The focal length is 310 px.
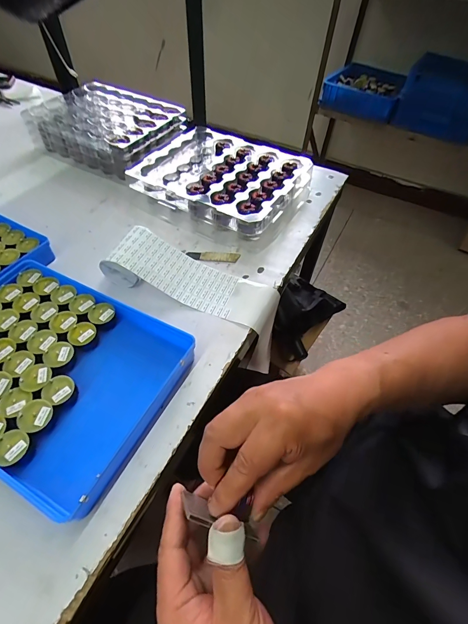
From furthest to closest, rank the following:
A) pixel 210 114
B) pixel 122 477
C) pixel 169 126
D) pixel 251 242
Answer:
pixel 210 114
pixel 169 126
pixel 251 242
pixel 122 477

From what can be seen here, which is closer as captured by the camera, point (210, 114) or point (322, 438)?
point (322, 438)

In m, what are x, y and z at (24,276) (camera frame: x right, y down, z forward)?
(-0.320, -0.054, 0.473)

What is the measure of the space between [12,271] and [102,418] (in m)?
0.278

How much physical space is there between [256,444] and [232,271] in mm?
345

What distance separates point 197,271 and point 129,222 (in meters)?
0.207

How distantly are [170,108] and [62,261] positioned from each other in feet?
1.579

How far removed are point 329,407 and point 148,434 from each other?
225mm

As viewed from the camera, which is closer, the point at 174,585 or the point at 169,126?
the point at 174,585

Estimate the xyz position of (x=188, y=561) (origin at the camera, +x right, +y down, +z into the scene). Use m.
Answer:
(-0.034, 0.189, 0.235)

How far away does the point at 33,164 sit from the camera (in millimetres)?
710

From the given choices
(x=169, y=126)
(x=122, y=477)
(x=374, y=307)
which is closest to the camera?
(x=122, y=477)

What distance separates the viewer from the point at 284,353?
84.7cm

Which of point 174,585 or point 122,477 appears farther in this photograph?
point 122,477

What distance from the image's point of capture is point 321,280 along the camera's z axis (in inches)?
64.97

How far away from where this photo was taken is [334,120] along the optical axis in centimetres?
149.3

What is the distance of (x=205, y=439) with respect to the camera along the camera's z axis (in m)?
0.247

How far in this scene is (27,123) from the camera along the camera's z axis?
2.348ft

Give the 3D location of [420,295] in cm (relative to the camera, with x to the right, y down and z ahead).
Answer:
(90.6, -8.1, 150.3)

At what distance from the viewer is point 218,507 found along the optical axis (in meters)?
0.232

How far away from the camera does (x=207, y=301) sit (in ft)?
1.616

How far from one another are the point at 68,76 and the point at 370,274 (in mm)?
1411

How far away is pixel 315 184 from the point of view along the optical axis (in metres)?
0.692
